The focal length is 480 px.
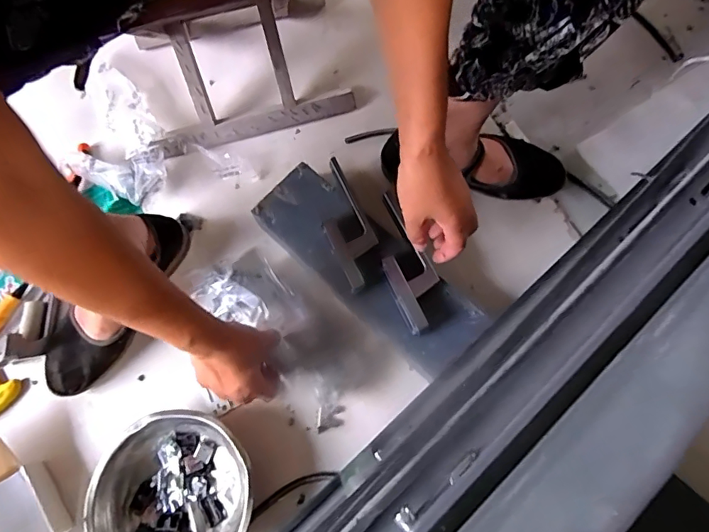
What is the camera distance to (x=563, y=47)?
44.8 cm

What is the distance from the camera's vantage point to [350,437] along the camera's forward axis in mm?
609

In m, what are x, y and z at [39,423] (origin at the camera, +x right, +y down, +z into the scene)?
(-0.408, 0.202, 0.632)

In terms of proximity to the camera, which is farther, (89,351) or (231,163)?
(231,163)

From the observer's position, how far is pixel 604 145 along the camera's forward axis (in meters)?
0.689

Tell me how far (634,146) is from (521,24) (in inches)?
13.88

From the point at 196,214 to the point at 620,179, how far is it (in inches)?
23.94

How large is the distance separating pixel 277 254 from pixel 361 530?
46.4cm

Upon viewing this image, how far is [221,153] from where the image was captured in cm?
70.3

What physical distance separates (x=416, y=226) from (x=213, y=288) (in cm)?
29.9

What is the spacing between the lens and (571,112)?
71.4cm

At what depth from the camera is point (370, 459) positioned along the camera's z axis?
52.3 centimetres

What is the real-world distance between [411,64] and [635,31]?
1.976 ft

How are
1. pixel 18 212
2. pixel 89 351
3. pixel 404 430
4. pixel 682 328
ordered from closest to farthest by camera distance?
pixel 682 328 → pixel 18 212 → pixel 404 430 → pixel 89 351

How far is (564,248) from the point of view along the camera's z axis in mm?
659

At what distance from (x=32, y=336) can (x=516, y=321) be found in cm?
60.7

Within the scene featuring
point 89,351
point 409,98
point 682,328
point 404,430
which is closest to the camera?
point 682,328

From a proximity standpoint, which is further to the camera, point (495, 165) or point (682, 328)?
point (495, 165)

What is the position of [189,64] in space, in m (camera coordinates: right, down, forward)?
(-0.230, -0.282, 0.640)

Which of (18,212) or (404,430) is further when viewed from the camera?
(404,430)

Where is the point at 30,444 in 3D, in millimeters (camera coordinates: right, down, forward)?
(-406, 222, 614)

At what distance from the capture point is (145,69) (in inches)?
29.57

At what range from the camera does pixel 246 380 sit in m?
0.509
